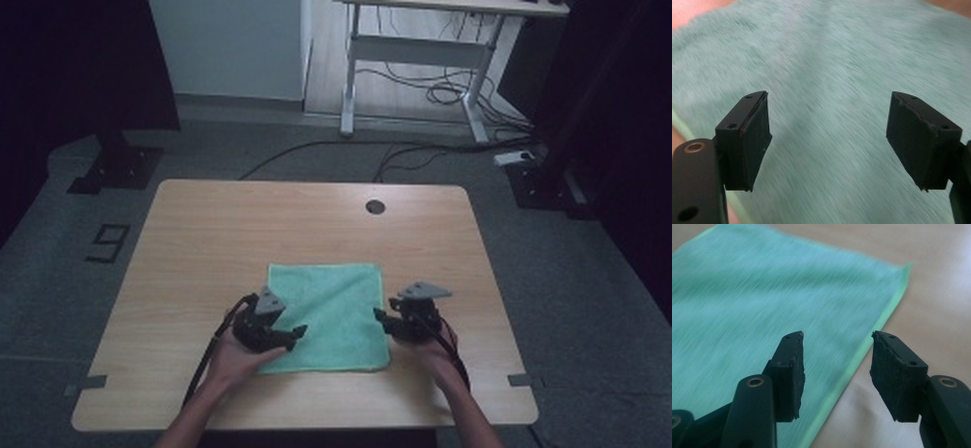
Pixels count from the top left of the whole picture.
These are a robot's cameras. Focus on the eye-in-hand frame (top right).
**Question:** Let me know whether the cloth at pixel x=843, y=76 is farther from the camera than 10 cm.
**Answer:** yep

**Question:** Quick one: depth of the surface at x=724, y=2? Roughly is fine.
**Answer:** about 19 cm

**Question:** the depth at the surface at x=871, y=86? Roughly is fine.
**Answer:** about 16 cm

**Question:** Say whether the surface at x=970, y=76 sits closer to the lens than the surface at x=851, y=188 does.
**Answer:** nope

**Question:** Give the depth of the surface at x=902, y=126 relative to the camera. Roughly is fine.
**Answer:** about 9 cm

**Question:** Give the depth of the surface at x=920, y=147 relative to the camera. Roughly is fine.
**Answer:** about 8 cm

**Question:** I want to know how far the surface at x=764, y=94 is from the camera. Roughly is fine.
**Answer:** about 9 cm

